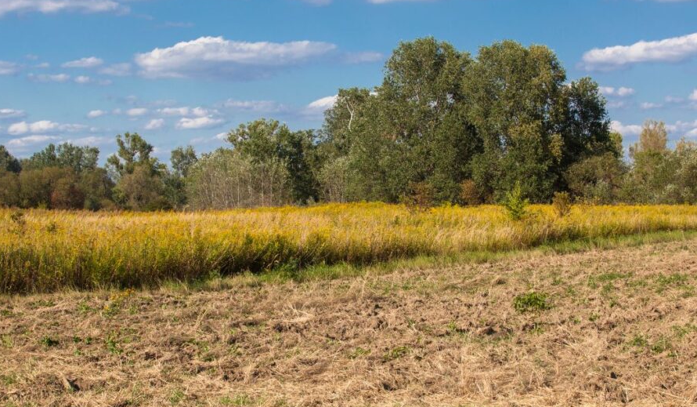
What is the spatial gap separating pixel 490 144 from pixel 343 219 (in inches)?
834

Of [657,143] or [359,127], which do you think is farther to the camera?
[657,143]

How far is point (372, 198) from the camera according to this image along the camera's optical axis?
134ft

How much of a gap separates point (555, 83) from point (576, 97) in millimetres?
2362

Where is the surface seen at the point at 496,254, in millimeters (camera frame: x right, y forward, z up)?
(3144, 14594, -1079)

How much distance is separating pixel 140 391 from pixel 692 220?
20.2 meters

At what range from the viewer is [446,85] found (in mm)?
38888

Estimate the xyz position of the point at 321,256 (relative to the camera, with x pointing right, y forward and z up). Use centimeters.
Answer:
(-52, 1327, -103)

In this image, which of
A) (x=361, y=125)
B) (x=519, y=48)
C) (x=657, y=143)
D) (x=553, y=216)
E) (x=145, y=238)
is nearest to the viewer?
(x=145, y=238)

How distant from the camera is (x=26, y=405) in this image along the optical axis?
5509 mm

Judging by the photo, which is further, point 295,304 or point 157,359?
point 295,304

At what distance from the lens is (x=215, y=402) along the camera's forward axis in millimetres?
5570

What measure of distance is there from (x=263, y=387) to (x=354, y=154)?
37.9 m

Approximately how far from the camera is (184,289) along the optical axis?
10.4 m

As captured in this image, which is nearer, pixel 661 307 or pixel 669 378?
pixel 669 378

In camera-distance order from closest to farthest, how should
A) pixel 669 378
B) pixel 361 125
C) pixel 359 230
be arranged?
pixel 669 378, pixel 359 230, pixel 361 125

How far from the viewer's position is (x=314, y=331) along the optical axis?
7.79 meters

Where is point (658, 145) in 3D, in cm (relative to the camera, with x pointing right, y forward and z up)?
(3130, 6996, 586)

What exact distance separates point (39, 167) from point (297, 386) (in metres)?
77.8

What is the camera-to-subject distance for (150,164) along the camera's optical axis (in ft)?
253

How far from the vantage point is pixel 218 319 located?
842cm

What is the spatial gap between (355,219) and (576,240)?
5.69 metres

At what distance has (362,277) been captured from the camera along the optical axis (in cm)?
1186
